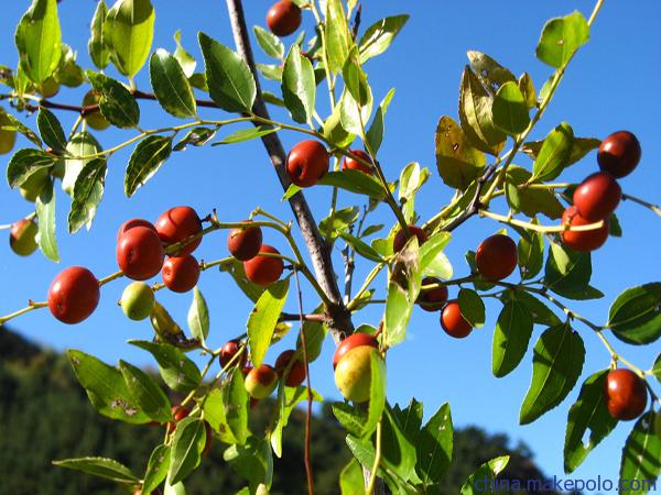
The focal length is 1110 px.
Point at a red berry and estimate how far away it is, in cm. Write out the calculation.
Location: (74, 295)
Edge pixels: (62, 321), (85, 268)
Size in pixels = sqrt((85 - 62)^2 + (321 - 268)^2) = 58 px
Actual size: about 2.0 cm
Distance from the camera = focal length * actual size / size in pixels = 1110 * 2.0 / 58 = 38.3 cm
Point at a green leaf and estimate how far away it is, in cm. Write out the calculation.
Location: (402, 293)
Edge pixels: (391, 345), (413, 238)
Size in pixels = sqrt((413 - 391)^2 + (345 - 238)^2) = 109 px
Actual size: about 3.5 cm
Distance from the camera = focal length * actual size / size in pixels = 1110 * 3.5 / 109 = 35.6 cm
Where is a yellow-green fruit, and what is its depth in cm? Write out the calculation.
Location: (355, 373)
Edge pixels: (350, 399), (360, 345)
Size in pixels = sqrt((360 - 350)^2 + (399 - 345)^2) = 55 px
Actual size: about 1.7 cm
Distance from the camera = focal length * actual size / size in pixels = 1110 * 1.7 / 55 = 34.3 cm
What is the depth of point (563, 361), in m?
0.39
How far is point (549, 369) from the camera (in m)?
0.39
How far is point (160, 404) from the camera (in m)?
0.42
